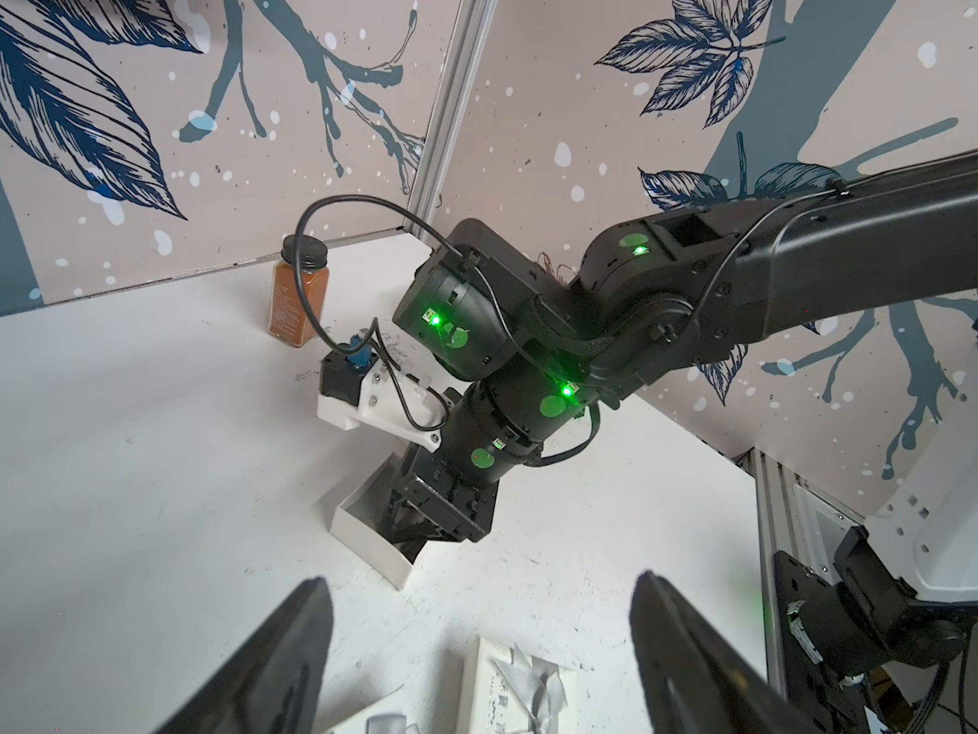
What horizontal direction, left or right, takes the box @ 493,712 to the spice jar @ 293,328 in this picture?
left
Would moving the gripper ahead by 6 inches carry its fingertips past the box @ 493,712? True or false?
True.
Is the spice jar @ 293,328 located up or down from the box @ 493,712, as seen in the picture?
up
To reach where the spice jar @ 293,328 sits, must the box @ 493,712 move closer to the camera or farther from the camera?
farther
